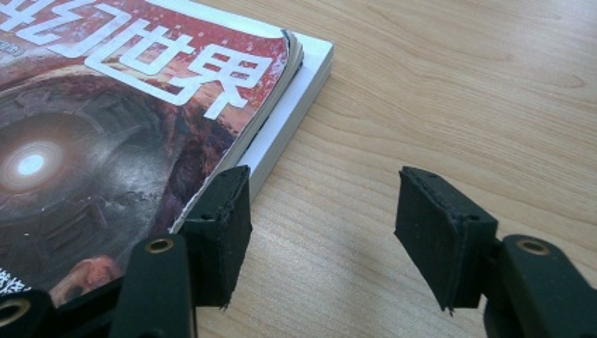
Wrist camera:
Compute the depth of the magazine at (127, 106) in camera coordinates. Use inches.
5.2 inches
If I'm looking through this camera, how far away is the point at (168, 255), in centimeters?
6.2 centimeters
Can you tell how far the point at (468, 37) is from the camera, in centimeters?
20.1 centimeters
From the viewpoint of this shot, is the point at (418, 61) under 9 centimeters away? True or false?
false
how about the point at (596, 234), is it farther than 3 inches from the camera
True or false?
true
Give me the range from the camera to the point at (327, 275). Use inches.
5.0 inches
